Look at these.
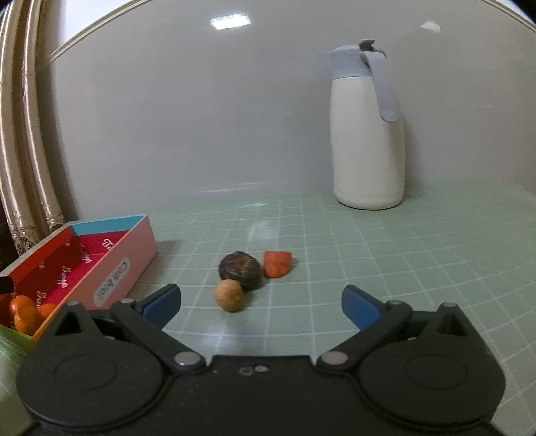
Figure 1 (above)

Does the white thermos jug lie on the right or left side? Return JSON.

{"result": "right"}

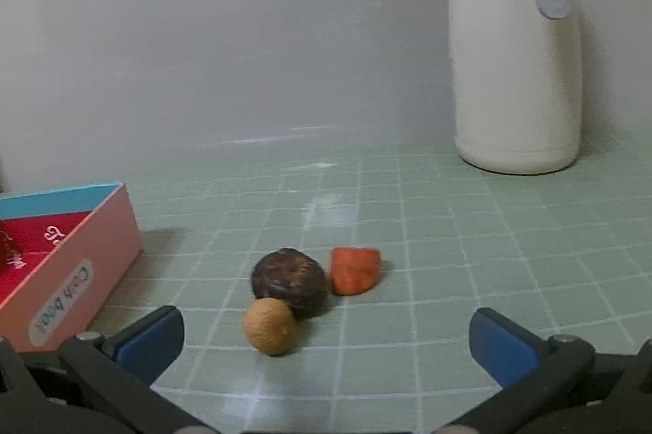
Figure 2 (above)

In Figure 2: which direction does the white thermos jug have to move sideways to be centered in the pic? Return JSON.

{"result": "left"}

